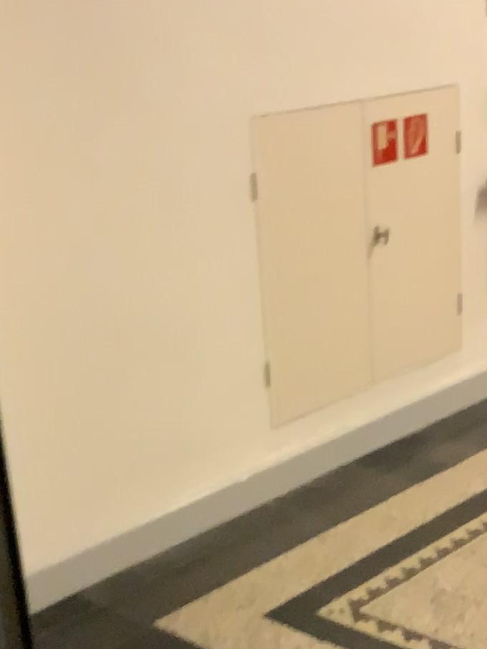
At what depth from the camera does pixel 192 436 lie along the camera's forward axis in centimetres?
354

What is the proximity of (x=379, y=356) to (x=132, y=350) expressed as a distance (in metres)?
1.20

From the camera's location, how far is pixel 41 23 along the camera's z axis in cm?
297

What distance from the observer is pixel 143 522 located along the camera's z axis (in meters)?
3.42

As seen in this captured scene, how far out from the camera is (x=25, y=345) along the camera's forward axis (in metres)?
3.01

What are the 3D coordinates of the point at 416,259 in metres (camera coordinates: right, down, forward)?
(0.64, -0.24, 4.30)

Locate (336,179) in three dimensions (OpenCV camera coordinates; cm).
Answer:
(31, -48, 389)

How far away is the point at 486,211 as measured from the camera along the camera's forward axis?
4.60 meters

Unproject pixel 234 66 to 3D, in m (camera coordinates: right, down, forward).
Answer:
(-0.03, -0.76, 3.50)

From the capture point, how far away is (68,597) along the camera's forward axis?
10.3ft

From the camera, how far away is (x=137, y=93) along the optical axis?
3.23m

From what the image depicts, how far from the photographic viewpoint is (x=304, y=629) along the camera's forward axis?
9.51 feet

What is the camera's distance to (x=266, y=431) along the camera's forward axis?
379cm
